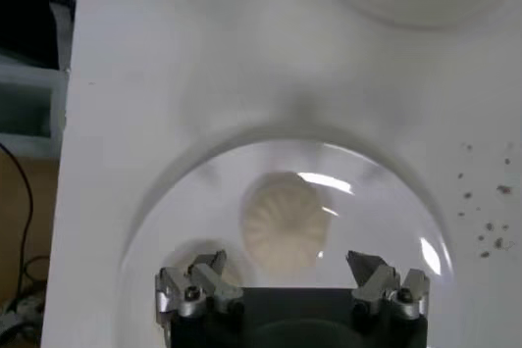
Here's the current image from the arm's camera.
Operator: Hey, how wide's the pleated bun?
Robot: 3.5 inches.
